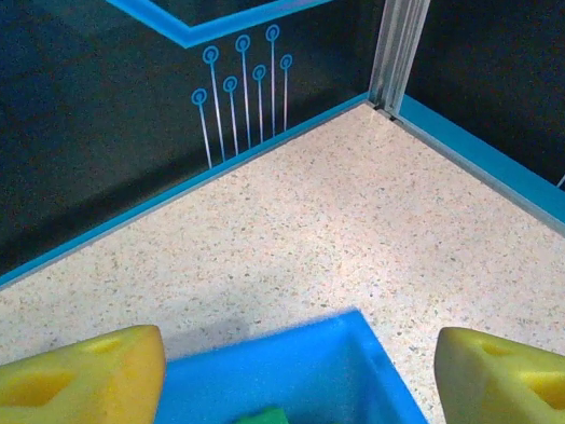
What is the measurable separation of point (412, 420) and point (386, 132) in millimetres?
379

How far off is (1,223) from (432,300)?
1.249 ft

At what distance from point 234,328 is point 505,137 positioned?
0.39 metres

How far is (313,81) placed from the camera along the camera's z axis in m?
0.51

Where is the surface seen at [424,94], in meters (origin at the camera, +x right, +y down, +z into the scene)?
(0.194, -0.160, 0.562)

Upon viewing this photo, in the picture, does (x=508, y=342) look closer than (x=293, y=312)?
Yes

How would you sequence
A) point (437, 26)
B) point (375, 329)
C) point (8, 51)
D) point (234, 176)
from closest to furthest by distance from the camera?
point (8, 51), point (375, 329), point (234, 176), point (437, 26)

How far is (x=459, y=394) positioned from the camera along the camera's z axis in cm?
8.1

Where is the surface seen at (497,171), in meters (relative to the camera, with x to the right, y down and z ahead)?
(0.257, -0.049, 0.491)

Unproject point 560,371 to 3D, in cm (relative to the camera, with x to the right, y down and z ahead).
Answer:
(4.6, 2.7, 6.9)

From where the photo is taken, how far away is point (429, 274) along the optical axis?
0.39 meters

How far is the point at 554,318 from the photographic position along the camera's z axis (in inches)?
14.19

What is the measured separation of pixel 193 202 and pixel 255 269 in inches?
4.09

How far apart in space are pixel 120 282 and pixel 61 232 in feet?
0.29

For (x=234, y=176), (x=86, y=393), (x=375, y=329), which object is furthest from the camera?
(x=234, y=176)

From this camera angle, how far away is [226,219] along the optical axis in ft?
1.39

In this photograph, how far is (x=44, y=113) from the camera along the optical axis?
12.89 inches

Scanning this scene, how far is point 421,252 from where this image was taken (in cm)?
40.2

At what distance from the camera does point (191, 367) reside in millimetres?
225

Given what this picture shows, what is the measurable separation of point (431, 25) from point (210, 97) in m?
0.29

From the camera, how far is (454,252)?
0.40m

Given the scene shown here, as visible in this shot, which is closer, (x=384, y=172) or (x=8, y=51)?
(x=8, y=51)
